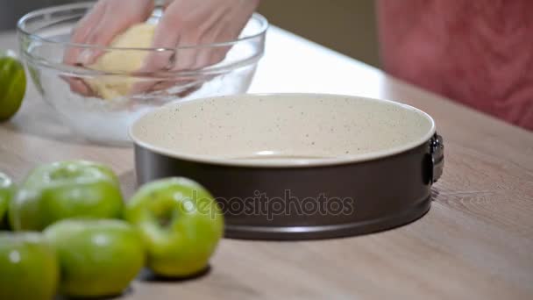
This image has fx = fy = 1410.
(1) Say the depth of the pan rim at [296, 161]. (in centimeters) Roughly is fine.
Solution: Around 110cm.
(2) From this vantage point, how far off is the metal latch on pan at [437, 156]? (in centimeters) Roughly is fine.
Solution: Maybe 118cm.
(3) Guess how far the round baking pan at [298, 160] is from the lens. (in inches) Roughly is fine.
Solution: The depth is 45in.
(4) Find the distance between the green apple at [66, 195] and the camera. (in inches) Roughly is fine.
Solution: It's roughly 41in from the lens.
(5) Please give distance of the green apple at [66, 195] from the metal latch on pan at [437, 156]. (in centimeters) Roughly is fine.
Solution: That's roughly 32cm.
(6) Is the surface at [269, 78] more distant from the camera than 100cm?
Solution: Yes.
